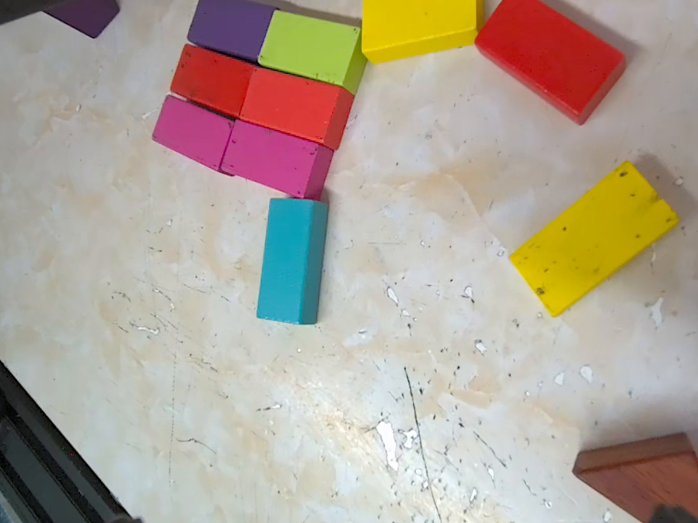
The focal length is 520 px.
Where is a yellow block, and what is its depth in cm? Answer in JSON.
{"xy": [621, 216], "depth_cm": 20.9}
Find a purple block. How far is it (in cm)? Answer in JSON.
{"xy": [230, 24], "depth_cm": 30.8}
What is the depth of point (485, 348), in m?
0.24
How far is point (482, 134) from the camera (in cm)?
25.3
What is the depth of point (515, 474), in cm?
23.0
